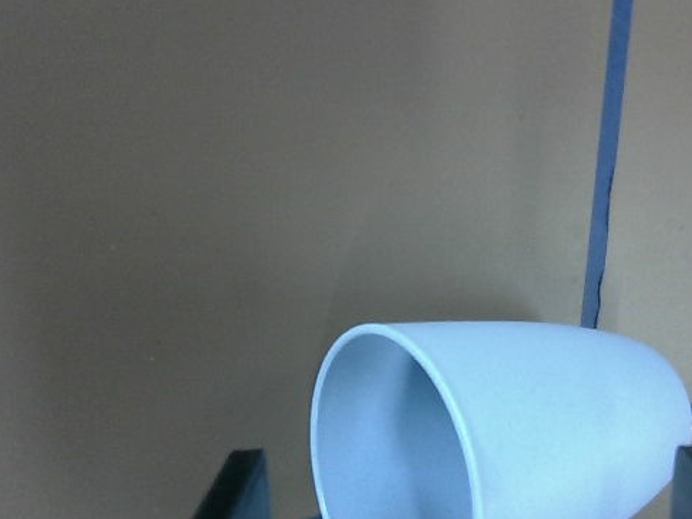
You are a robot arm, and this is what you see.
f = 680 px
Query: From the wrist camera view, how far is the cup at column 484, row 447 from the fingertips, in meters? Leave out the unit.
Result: 0.011
